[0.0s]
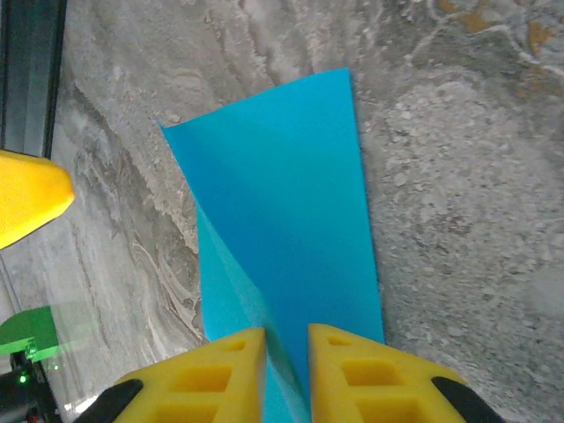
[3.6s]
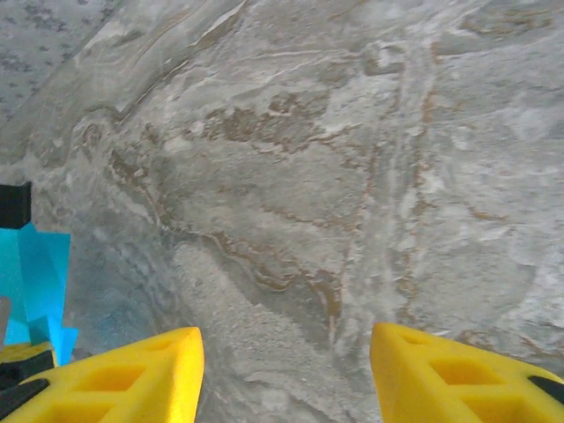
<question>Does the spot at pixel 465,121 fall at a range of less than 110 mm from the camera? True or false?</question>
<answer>False.</answer>
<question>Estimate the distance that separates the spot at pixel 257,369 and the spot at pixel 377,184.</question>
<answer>About 156 mm.</answer>
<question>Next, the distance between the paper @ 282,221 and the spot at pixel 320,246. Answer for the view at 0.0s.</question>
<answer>About 17 mm.</answer>
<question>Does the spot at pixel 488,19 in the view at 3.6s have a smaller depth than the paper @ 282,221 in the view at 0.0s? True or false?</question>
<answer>False.</answer>
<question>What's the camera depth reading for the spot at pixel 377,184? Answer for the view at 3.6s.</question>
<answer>About 205 mm.</answer>
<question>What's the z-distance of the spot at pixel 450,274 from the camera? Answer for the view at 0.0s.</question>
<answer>About 96 mm.</answer>
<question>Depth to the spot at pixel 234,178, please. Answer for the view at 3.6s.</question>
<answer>About 273 mm.</answer>
